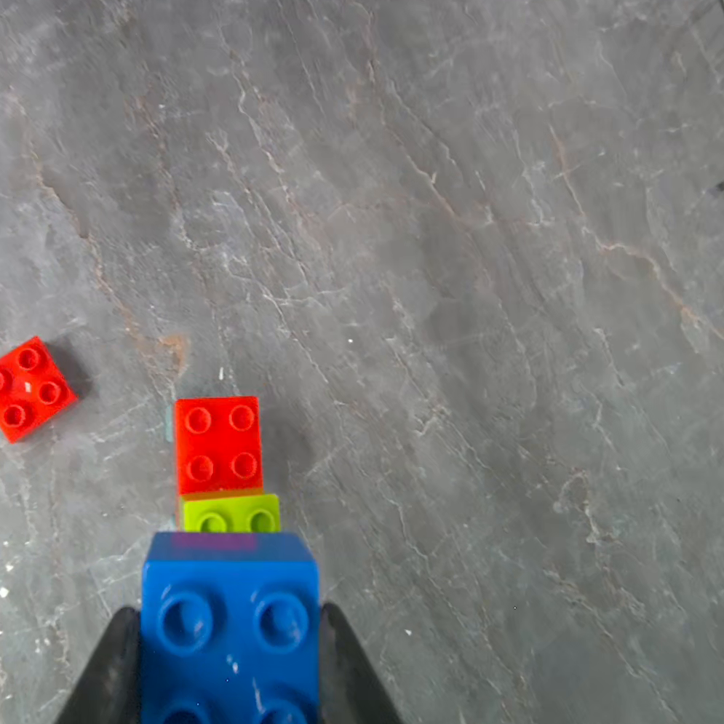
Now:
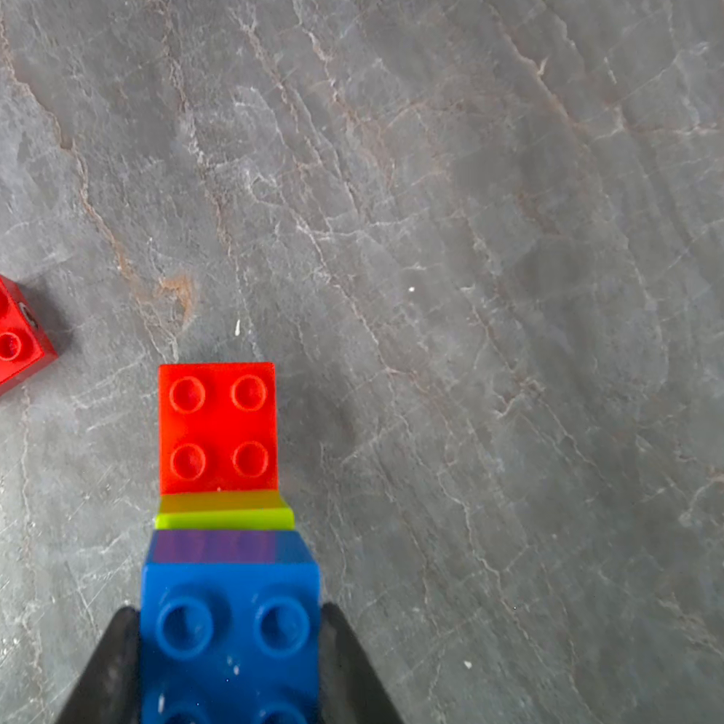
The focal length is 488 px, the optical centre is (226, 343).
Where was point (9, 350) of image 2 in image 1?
[49, 395]
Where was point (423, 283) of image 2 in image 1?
[358, 336]
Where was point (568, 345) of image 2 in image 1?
[465, 380]
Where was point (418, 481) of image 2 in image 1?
[363, 488]
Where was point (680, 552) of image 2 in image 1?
[556, 532]
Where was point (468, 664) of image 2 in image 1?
[408, 632]
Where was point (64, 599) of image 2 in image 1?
[87, 602]
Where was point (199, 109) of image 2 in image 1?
[186, 207]
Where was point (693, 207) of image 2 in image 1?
[544, 277]
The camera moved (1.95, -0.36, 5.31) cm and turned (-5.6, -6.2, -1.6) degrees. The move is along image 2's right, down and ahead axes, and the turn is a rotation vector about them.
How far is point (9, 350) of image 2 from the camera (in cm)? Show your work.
In image 1: (49, 395)
Lens distortion: small
Corrected for the turn = (49, 395) rotated by (5.6, 6.2, 1.6) degrees = (107, 342)
Parallax in x = 107 - 9 = 98 px
Pixels from centre = 107 - 226 = -119 px
Depth = (focal length * move right - pixels from centre * move ahead) / parallax = (488 * 1.95 - (-119) * 5.31) / 98 = (951.6 - (-631.89)) / 98 = 1583.49 / 98 = 16.2 cm
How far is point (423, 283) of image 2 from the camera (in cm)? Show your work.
In image 1: (358, 336)
Lens distortion: small
Corrected for the turn = (358, 336) rotated by (5.6, 6.2, 1.6) degrees = (418, 292)
Parallax in y = 292 - 283 = 9 px, too small to triangulate
Depth by eye ≈ 19.6 cm
